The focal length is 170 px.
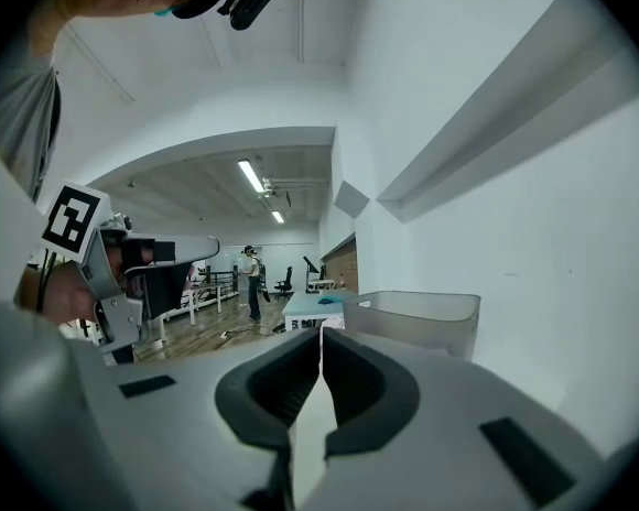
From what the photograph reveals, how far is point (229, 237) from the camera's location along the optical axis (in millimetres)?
5066

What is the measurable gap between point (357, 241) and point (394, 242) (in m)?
0.374

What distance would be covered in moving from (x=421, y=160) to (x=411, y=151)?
49 millimetres

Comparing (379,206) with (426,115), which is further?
(379,206)

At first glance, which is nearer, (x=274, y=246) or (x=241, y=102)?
(x=241, y=102)

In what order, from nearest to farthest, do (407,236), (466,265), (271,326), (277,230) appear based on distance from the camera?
1. (466,265)
2. (407,236)
3. (271,326)
4. (277,230)

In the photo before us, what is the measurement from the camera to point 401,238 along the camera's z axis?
2.895ft

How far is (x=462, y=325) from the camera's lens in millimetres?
227

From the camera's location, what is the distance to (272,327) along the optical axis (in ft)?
9.284

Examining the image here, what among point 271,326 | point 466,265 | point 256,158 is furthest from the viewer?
point 271,326

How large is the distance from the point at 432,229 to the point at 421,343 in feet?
1.843

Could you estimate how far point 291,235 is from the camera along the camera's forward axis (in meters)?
5.263

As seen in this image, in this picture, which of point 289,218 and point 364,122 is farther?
point 289,218

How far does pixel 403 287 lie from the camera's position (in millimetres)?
857

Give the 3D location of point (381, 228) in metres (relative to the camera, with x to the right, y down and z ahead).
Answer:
(0.348, -0.150, 0.885)

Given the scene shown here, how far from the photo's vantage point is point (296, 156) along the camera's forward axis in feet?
9.196

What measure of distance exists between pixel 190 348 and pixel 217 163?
131.37 inches

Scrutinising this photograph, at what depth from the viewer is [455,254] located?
52.4 centimetres

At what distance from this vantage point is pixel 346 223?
1.801 metres

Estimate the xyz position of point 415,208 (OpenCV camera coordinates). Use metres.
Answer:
(0.492, -0.237, 0.758)

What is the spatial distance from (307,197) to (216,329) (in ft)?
11.967

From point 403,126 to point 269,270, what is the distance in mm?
5196

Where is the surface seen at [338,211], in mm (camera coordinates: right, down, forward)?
(262, -593, 2201)
